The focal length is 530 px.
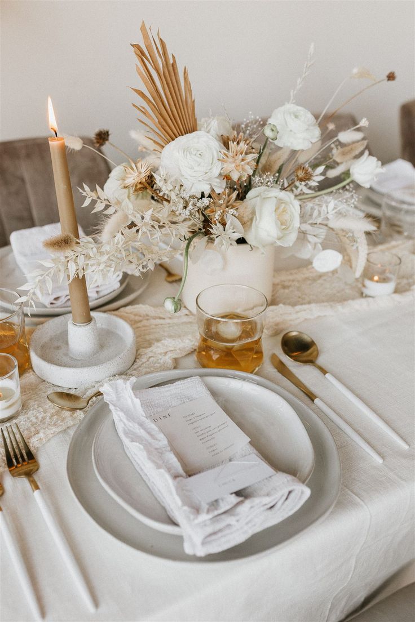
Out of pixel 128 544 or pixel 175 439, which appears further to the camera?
pixel 175 439

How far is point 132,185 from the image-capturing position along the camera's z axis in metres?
0.81

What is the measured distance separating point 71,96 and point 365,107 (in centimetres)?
130

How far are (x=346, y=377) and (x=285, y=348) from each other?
11 centimetres

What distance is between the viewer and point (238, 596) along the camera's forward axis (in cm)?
54

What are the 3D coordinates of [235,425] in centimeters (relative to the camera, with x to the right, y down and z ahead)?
(4, 15, 68)

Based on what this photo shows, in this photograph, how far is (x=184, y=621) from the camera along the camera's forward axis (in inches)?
20.1

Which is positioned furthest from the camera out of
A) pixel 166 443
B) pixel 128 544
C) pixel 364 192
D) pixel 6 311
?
pixel 364 192

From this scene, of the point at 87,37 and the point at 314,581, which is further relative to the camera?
the point at 87,37

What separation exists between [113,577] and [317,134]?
680mm

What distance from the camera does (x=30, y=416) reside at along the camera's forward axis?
73cm

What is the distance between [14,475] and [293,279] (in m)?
0.71

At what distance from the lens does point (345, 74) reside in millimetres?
2133

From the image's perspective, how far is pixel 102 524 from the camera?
1.79 feet

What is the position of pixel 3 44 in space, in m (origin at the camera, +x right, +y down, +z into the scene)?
(-0.57, -0.75, 1.48)

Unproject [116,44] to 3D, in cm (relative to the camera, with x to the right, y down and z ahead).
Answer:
(-28, -82, 162)

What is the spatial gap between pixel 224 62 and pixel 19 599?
69.8 inches

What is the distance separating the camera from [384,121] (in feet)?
7.77

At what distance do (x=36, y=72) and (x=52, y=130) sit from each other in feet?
3.38

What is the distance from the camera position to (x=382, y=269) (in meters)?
1.07

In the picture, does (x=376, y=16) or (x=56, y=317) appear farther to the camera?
(x=376, y=16)

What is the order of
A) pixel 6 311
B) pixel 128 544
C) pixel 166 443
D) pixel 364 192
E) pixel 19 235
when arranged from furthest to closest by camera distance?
1. pixel 364 192
2. pixel 19 235
3. pixel 6 311
4. pixel 166 443
5. pixel 128 544

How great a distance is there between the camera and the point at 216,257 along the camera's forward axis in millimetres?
892
